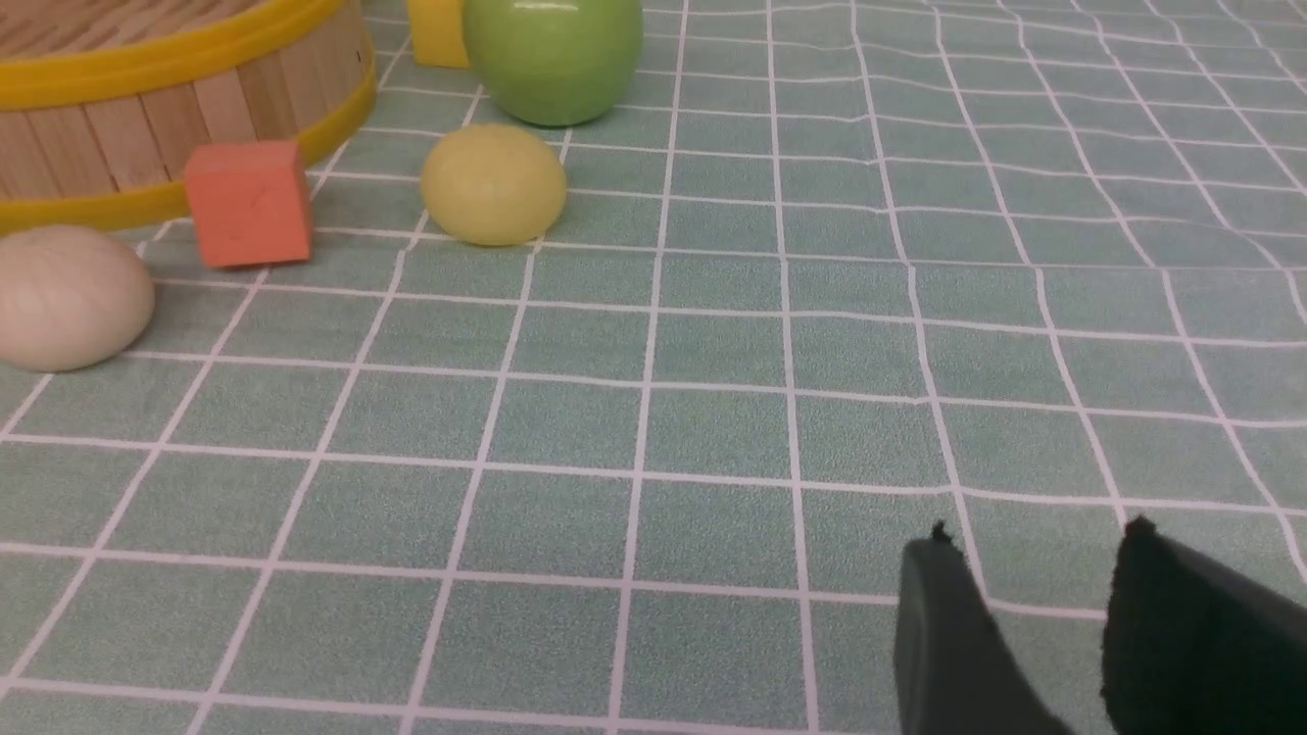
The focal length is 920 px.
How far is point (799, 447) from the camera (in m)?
0.276
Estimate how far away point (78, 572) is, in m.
0.267
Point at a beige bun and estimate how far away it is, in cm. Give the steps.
Pixel: (66, 297)
Edges: (77, 227), (77, 369)
Span in the image = 369 − 227 = 142 px
Real span ≈ 4.9 cm
Depth = focal length × real span / span in the image = 920 × 4.9 / 142 = 31.7 cm
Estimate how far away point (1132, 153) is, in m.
0.391
